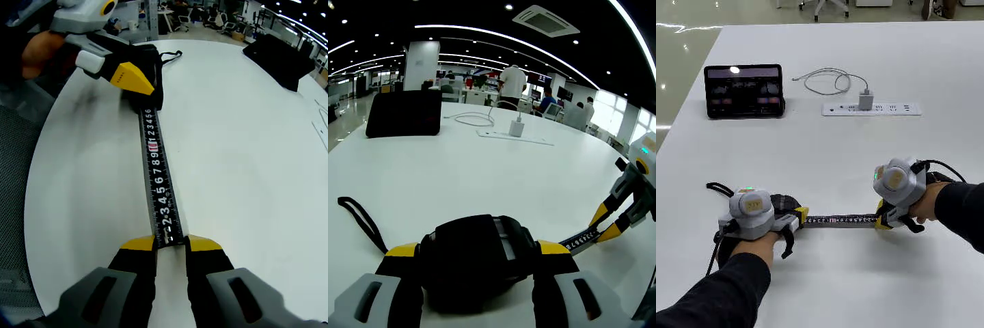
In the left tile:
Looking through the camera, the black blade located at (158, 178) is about 13.7 cm away.
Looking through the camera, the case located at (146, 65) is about 14.3 cm away.
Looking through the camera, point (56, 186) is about 15.0 cm away.
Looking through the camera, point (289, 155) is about 15.5 cm away.
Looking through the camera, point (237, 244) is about 11.4 cm away.
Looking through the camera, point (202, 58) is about 28.5 cm away.
